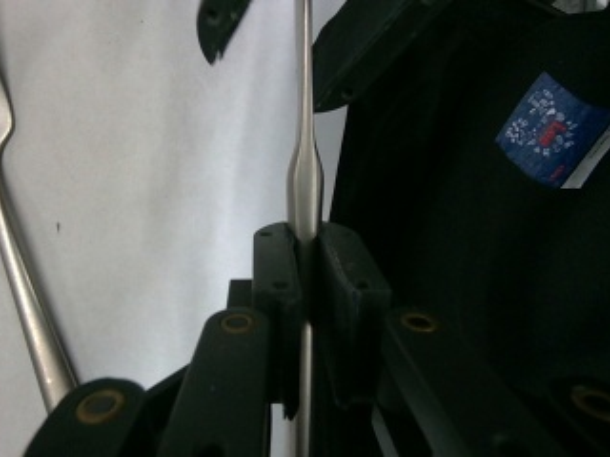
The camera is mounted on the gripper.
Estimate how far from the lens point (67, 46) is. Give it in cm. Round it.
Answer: About 14 centimeters
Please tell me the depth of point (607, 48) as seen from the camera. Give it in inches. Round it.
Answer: About 9 inches
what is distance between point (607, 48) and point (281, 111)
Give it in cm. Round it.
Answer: About 18 centimeters
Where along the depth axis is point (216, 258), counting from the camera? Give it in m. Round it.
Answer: About 0.15 meters
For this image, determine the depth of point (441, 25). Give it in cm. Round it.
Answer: About 24 centimeters
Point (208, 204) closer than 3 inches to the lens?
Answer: No
